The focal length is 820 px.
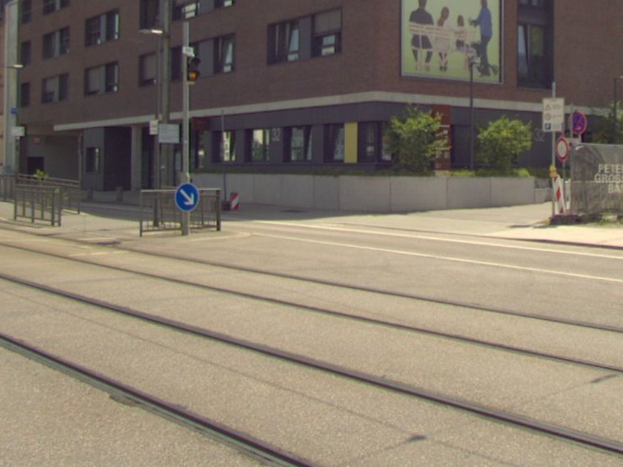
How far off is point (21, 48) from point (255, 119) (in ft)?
104

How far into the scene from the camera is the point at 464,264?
12303 mm

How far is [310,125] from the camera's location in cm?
3135

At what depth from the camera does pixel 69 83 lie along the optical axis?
51.2 m

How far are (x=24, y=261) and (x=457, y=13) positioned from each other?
21.1 m

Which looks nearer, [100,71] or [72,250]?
[72,250]

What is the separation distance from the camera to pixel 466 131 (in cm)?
2899

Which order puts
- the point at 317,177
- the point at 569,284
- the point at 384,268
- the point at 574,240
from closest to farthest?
the point at 569,284 → the point at 384,268 → the point at 574,240 → the point at 317,177

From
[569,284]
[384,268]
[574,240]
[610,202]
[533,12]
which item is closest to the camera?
[569,284]

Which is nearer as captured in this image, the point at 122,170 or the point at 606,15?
the point at 606,15

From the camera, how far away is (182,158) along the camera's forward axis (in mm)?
44633

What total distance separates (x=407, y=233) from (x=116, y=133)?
3204 centimetres

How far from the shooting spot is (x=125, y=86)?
44.6m

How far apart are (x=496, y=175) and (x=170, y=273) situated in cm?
1896

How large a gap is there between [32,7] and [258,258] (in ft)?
161

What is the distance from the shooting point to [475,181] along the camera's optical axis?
92.4 ft

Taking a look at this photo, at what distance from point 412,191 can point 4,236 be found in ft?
43.7

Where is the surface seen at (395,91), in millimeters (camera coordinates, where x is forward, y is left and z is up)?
(28603, -2954, 4854)

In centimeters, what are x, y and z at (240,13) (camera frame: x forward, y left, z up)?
(3503, 309, 926)

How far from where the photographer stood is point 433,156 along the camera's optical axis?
27.6m

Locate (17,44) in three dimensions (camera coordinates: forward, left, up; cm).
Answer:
(5941, 2125, 1327)

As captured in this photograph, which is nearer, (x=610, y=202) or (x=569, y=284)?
(x=569, y=284)

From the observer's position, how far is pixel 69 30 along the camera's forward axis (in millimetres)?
51096
